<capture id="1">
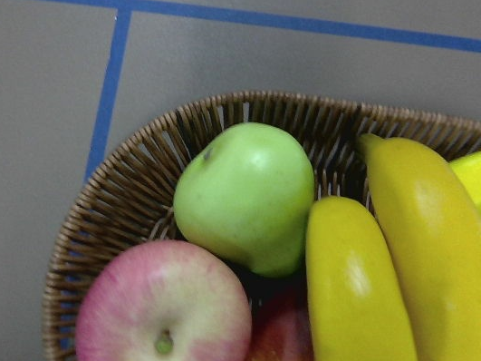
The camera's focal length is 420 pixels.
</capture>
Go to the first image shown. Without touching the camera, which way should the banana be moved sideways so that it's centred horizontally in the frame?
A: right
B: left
B
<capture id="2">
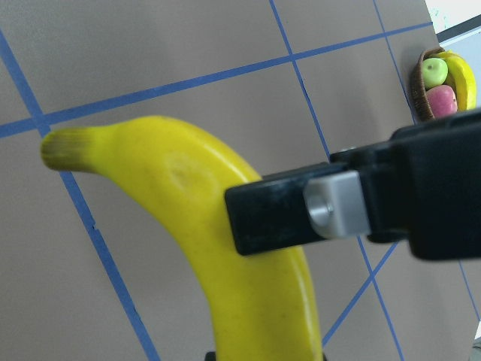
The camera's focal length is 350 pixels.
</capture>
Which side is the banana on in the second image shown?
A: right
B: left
B
